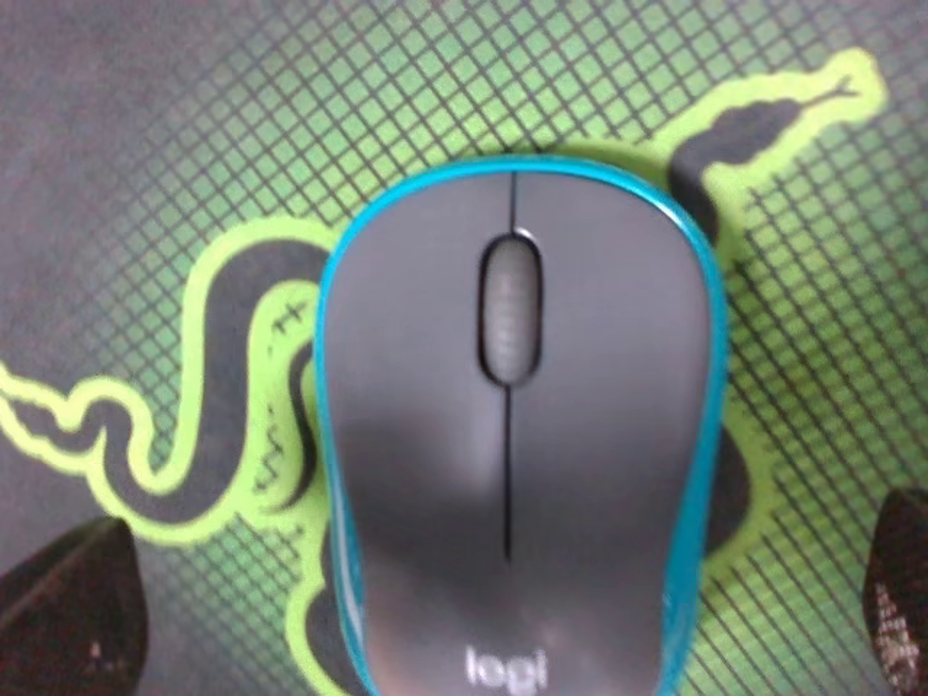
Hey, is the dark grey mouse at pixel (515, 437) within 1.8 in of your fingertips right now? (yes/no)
yes
